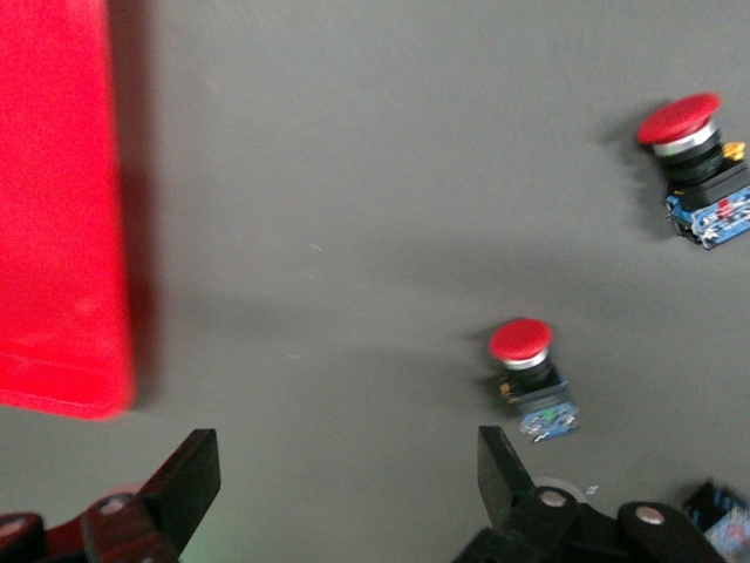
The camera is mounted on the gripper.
If a conveyor moved the red-capped button at x=677, y=120 sideways until it reached the gripper, would it carry the red-capped button at x=677, y=120 right or left in the camera image? Return JSON. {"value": "left"}
Hit the red tray at x=63, y=311 from its left side, as seen in the image: would it move toward the picture's middle? Return JSON. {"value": "yes"}
